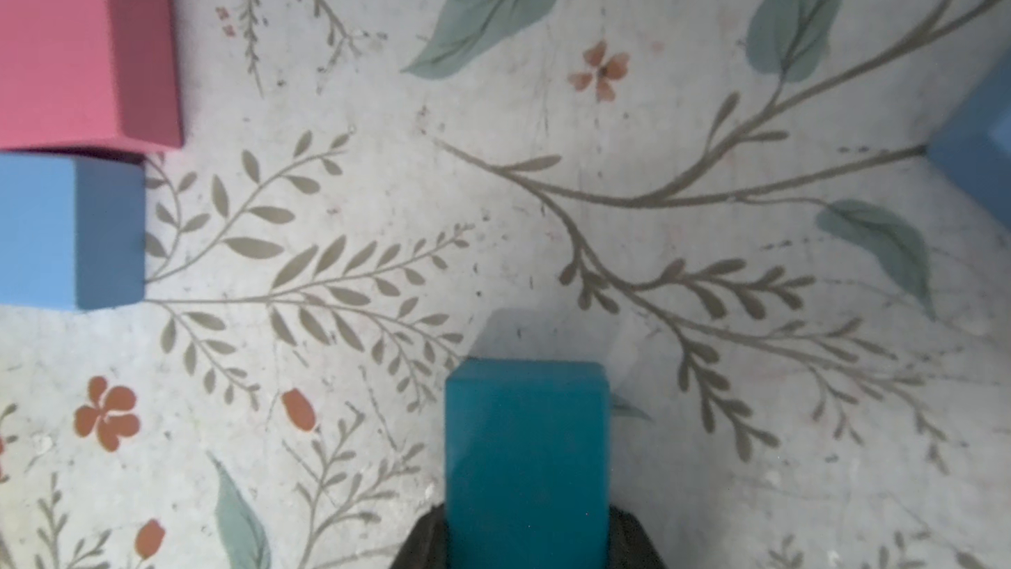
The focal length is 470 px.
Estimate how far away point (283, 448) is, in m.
0.10
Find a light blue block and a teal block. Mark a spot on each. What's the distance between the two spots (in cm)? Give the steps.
Light blue block: pixel (3, 226), depth ≈ 9.2 cm
Teal block: pixel (527, 412), depth ≈ 8.2 cm
Difference across the image ≈ 10.8 cm
Depth difference = 9.2 - 8.2 = 1.0 cm
Total distance = sqrt(difference across the image^2 + depth difference^2) = sqrt(10.8^2 + 1.0^2) = 10.8 cm
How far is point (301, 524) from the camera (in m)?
0.10
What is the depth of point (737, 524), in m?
0.10
